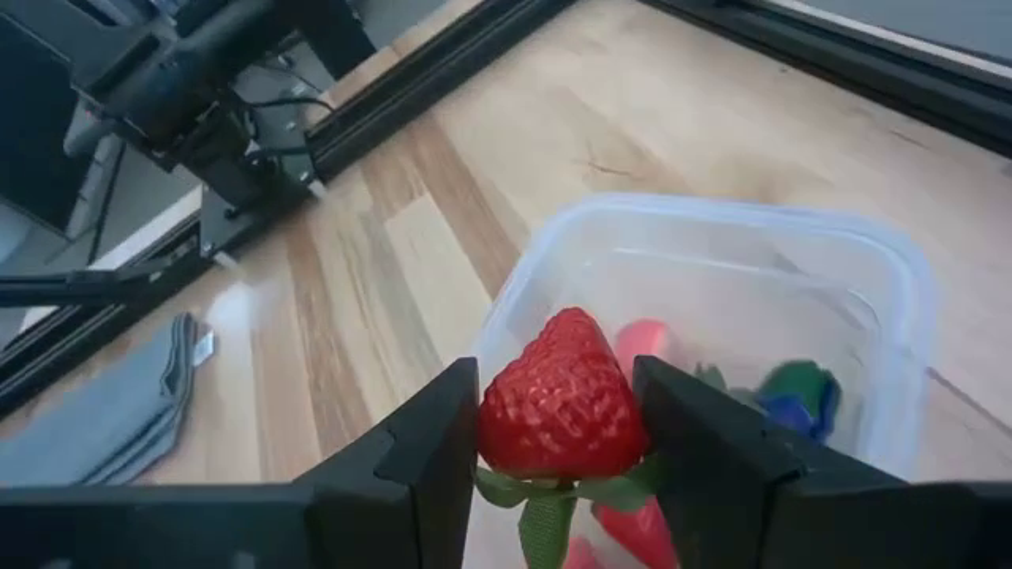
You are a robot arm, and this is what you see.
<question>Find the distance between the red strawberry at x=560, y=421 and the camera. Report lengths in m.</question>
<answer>Estimated at 0.087 metres.</answer>
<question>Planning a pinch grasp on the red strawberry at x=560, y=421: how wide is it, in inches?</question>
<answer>Something like 1.1 inches.</answer>
